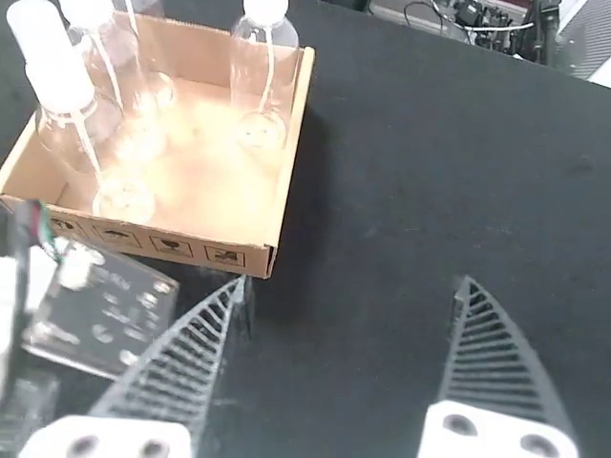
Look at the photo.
Subtracting the depth of the cardboard box located at column 125, row 238 from that of the spot at pixel column 529, row 87 gives 11.9 cm.
Seen from the camera, of the spot at pixel column 227, row 184 and the spot at pixel column 294, row 420 the further one is the spot at pixel column 227, row 184.
The spot at pixel column 304, row 330 lies at roughly 26.8 cm from the camera.
Going straight from the spot at pixel column 474, row 359 to the cardboard box located at column 125, row 238 covers 22.4 cm.
Of the spot at pixel column 519, row 277 and the spot at pixel column 474, row 359, nearest the camera position is the spot at pixel column 474, row 359.
